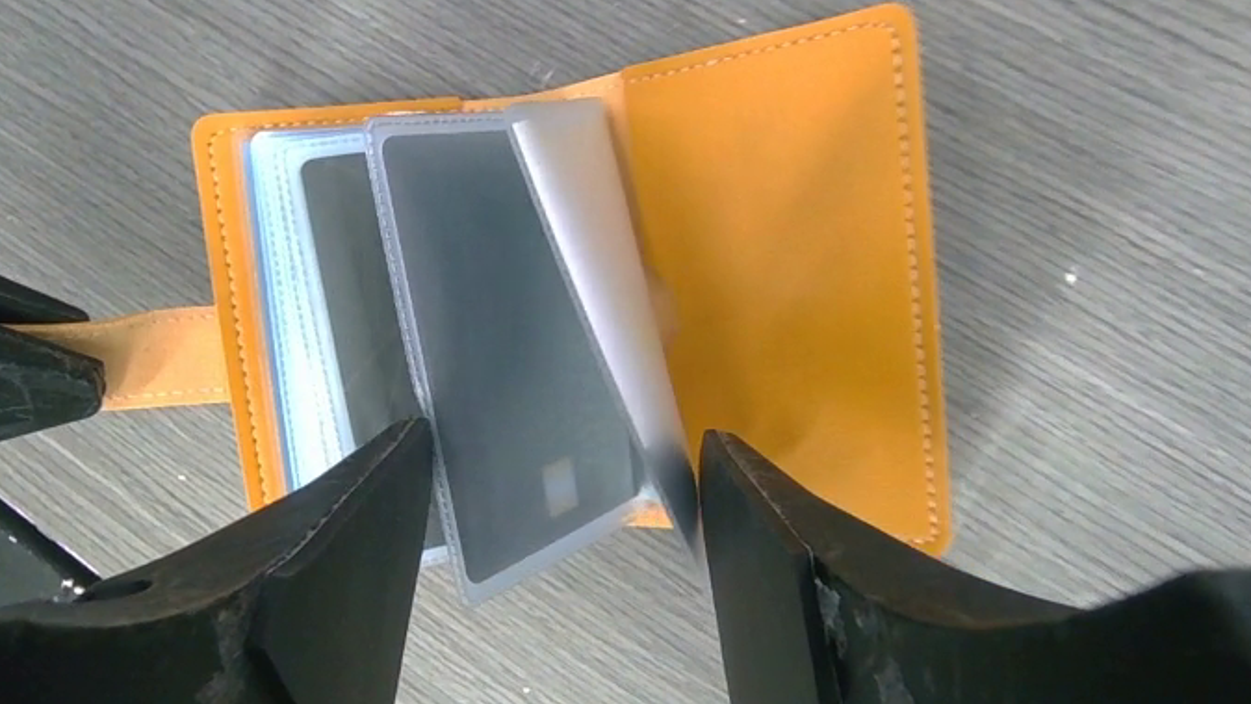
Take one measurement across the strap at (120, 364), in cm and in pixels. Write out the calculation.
Actual size ~ 1.9 cm
Edge pixels: (115, 318), (125, 409)
Apparent size = sqrt((125 - 115)**2 + (409 - 318)**2) = 92 px
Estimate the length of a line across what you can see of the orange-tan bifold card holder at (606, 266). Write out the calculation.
Actual size ~ 16.6 cm
Edge pixels: (101, 358), (934, 277)
Apparent size = sqrt((934 - 101)**2 + (358 - 277)**2) = 837 px
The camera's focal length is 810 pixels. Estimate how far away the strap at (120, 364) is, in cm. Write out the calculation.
Depth = focal length * actual size / apparent size = 810 * 1.9 / 92 = 16.7 cm
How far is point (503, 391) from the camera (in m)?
0.155
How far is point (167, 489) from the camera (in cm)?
23.3
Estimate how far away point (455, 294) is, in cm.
14.8
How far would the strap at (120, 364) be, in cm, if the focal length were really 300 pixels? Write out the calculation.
Depth = focal length * actual size / apparent size = 300 * 1.9 / 92 = 6.2 cm
